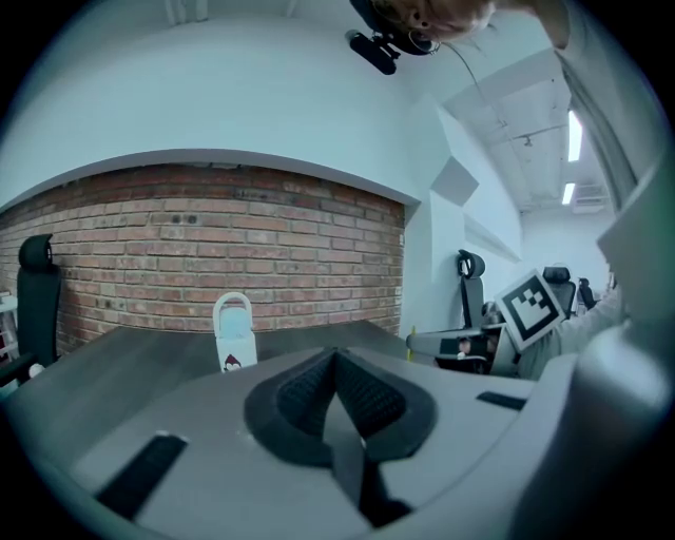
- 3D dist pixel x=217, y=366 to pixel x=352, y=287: 0.62 meters.
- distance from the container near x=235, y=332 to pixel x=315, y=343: 0.32 meters.
